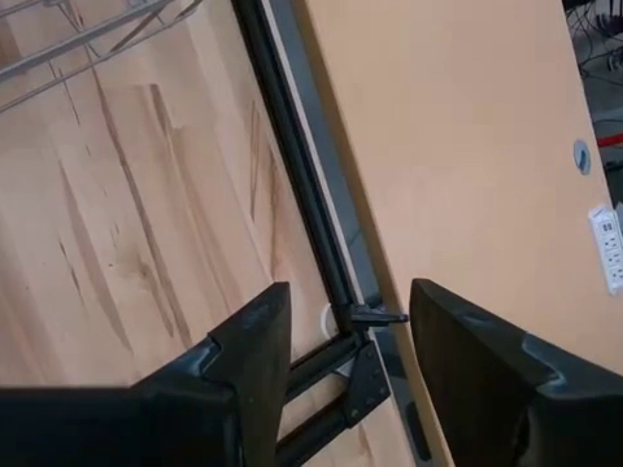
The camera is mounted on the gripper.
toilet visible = false
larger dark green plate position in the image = larger dark green plate not visible
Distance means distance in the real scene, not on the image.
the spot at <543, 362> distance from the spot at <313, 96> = 41.9 cm
